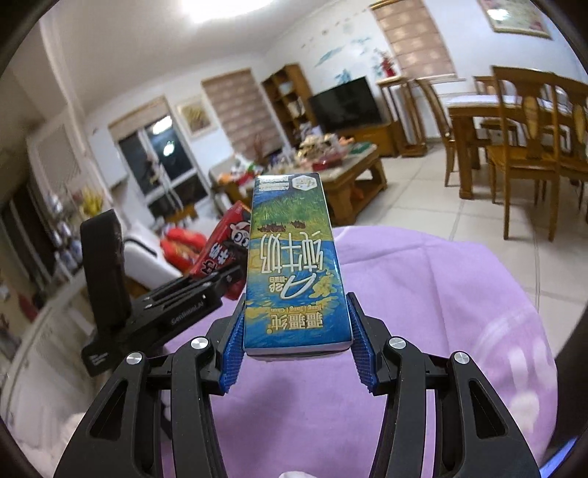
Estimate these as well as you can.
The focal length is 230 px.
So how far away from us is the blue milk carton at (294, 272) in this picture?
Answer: Approximately 0.110 meters.
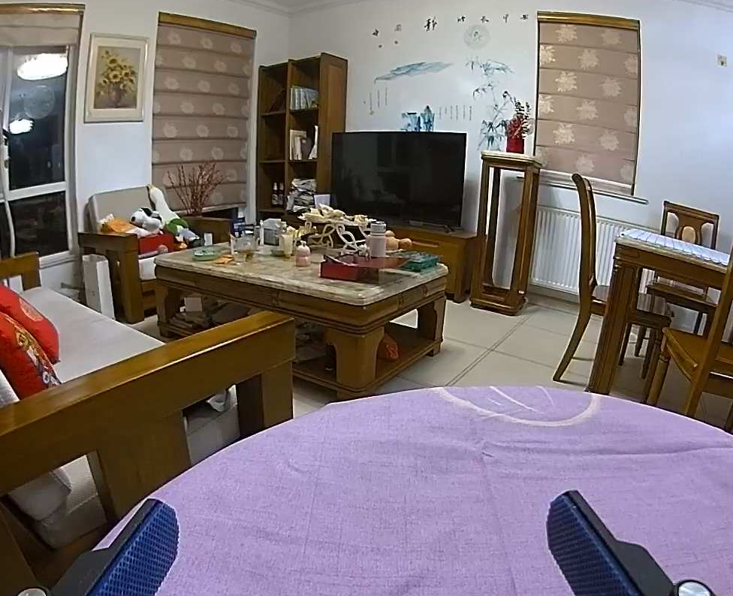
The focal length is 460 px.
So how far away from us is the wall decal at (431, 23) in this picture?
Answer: Approximately 3.500 meters.
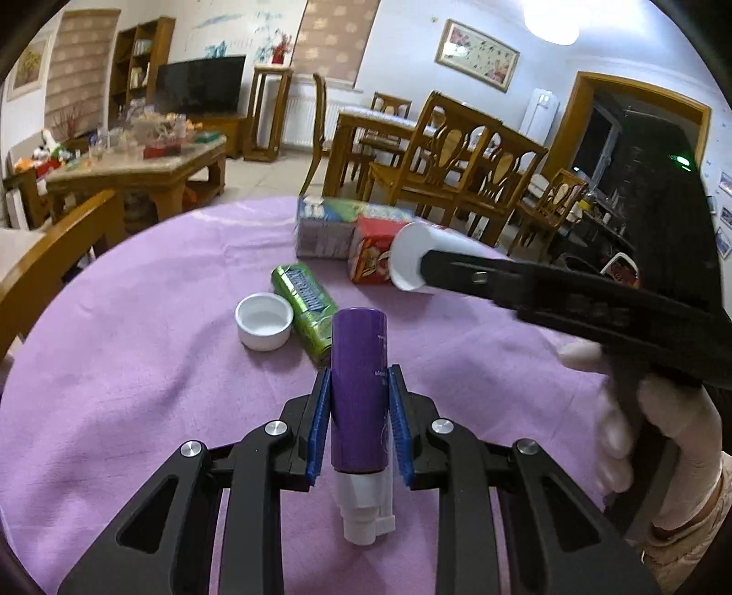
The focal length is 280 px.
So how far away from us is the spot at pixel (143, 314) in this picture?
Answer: Approximately 0.152 meters.
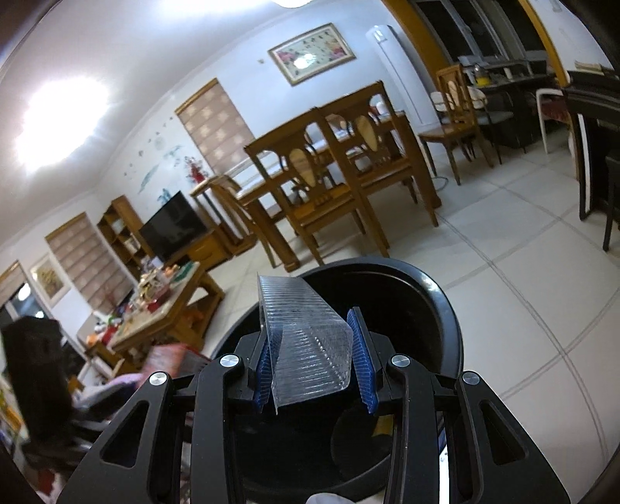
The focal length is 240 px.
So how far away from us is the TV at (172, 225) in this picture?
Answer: Approximately 3.156 meters.
